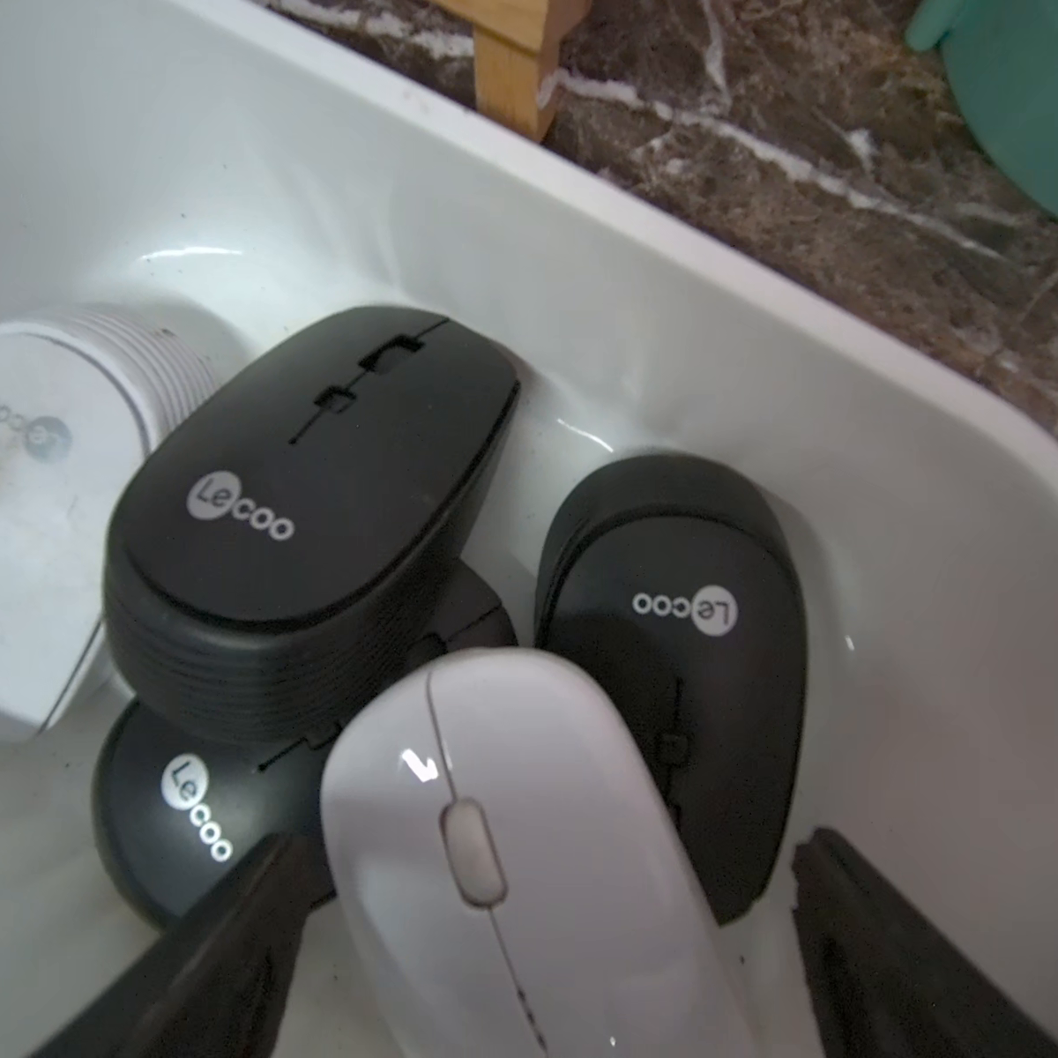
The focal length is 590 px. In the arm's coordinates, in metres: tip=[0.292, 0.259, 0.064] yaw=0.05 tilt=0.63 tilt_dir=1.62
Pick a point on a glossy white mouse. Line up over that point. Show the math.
Glossy white mouse: pixel (497, 733)
Spot straight below the gripper: (543, 869)
Offset right in the image ≈ -0.007 m
Offset up in the image ≈ 0.020 m
Image right, in the arm's axes = (cos(yaw), sin(yaw)) = (cos(0.05), sin(0.05)) = (0.999, 0.050)
Image up, in the arm's axes = (-sin(yaw), cos(yaw)) = (-0.050, 0.999)
Move = offset right * image right + offset up * image up = -0.007 * (0.999, 0.050) + 0.020 * (-0.050, 0.999) = (-0.008, 0.020) m
New position = tip + move = (0.292, 0.259) + (-0.008, 0.020) = (0.284, 0.279) m
Length of the move = sqrt((-0.008)^2 + 0.020^2) = 0.022 m
Lined up before the move (within 0.02 m)? 0.022 >= 0.02, so no
